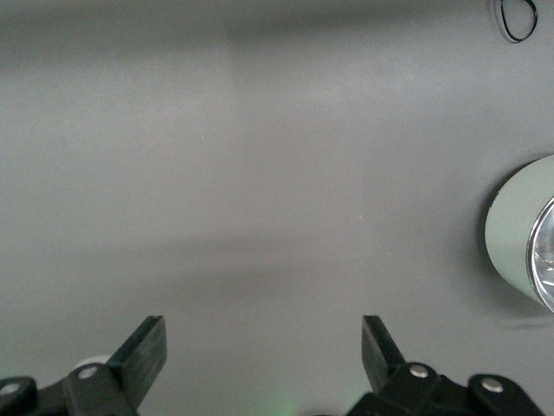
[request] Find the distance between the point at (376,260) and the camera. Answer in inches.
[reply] 24.0 inches.
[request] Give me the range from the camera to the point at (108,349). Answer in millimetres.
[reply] 695 millimetres.
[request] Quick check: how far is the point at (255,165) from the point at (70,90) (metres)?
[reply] 0.356 metres.
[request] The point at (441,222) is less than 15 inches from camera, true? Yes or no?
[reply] No.
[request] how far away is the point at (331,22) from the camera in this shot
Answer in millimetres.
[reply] 535 millimetres.
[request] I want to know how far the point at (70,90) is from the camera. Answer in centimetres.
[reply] 59.1 centimetres.
